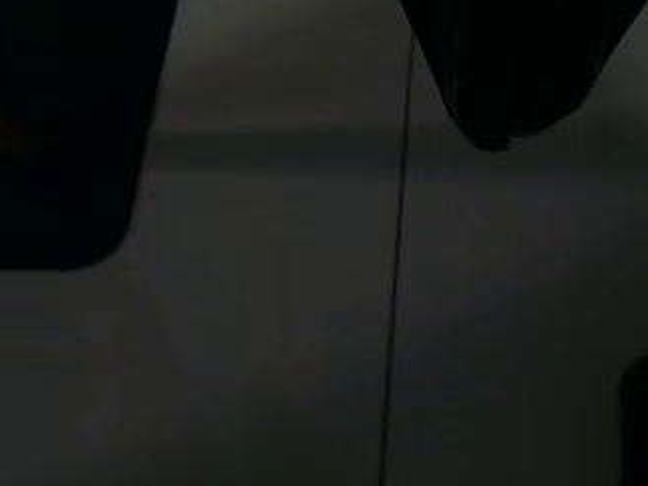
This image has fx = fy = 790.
Can you tell me which is farther away, point (397, 485) or point (168, 62)?
Point (168, 62).
Can you tell me which is farther away, point (423, 345) or point (128, 224)?
Point (128, 224).
Compute the depth of point (433, 347) in camera coordinates. [cm] Roughly is fine.
About 58 cm.
Estimate the camera's range to point (393, 202). [cm] Roughly is fine.
About 63 cm.
